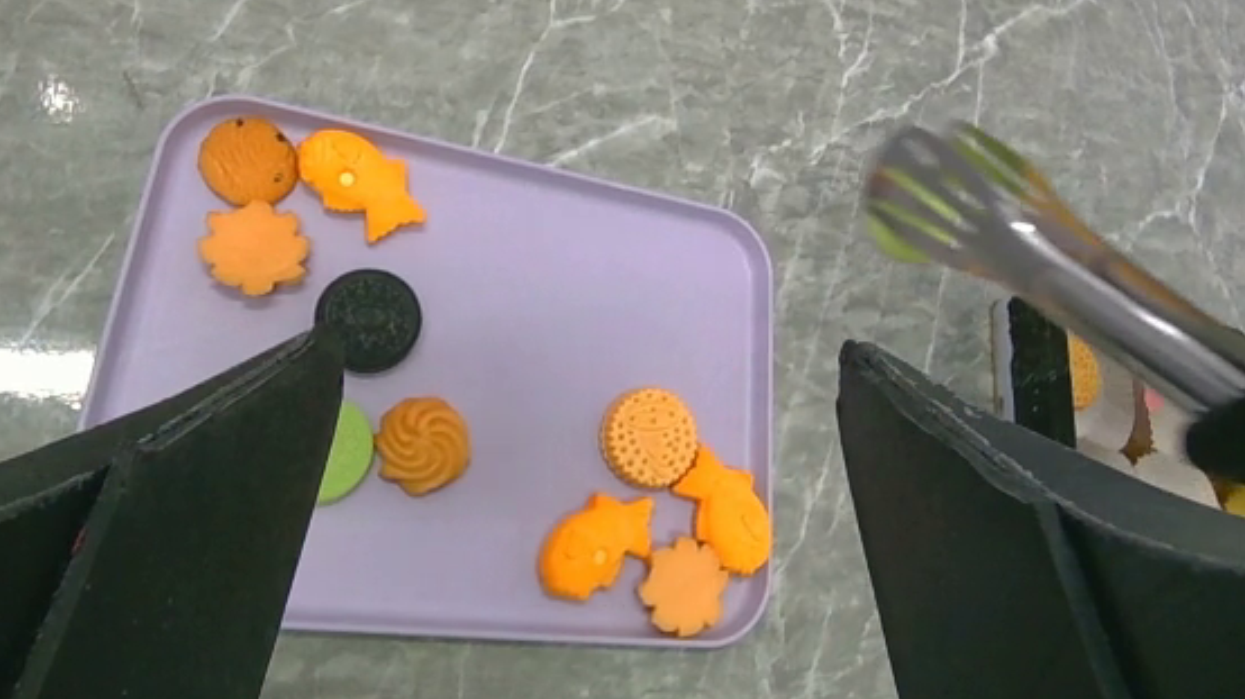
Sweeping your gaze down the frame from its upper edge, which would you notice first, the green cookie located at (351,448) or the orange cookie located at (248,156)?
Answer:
the orange cookie
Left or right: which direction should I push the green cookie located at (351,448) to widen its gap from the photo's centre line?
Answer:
left
